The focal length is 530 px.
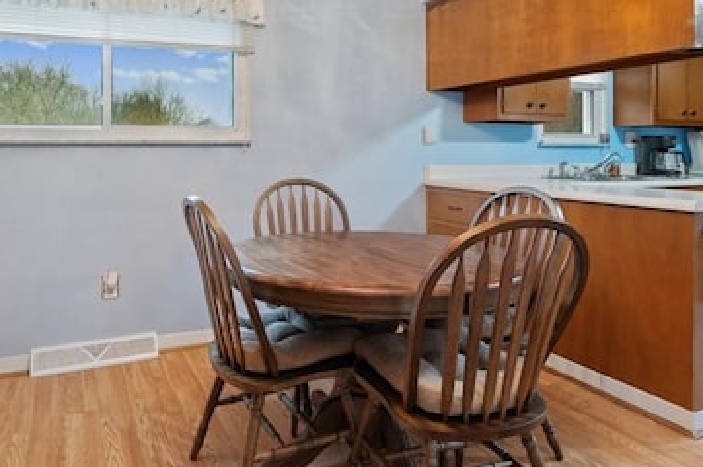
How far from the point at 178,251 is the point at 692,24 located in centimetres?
254

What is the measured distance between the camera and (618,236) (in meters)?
2.54

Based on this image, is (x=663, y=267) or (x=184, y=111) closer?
(x=663, y=267)

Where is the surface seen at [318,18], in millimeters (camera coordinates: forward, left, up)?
(3134, 212, 1329)

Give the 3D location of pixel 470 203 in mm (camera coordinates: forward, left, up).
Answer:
(3354, -687, 206)

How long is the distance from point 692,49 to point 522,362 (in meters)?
1.62

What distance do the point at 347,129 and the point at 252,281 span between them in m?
1.94

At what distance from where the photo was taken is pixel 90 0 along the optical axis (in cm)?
240

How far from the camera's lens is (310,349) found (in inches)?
66.3

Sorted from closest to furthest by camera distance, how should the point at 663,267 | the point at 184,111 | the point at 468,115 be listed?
the point at 663,267
the point at 184,111
the point at 468,115

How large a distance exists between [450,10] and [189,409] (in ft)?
9.02

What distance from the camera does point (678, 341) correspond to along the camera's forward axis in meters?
2.36

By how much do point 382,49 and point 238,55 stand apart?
988 mm

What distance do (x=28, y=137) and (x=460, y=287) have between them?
221 centimetres

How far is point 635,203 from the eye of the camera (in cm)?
245

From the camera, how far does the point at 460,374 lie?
159 cm

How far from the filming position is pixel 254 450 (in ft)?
5.22

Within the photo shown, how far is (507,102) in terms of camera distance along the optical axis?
356 cm

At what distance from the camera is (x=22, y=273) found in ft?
8.14

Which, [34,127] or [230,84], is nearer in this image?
[34,127]

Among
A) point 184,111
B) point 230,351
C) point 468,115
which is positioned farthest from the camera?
point 468,115

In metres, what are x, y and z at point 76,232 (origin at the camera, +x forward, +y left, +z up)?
(2.58, 1.41, 0.01)

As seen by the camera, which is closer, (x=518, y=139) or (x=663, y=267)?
(x=663, y=267)
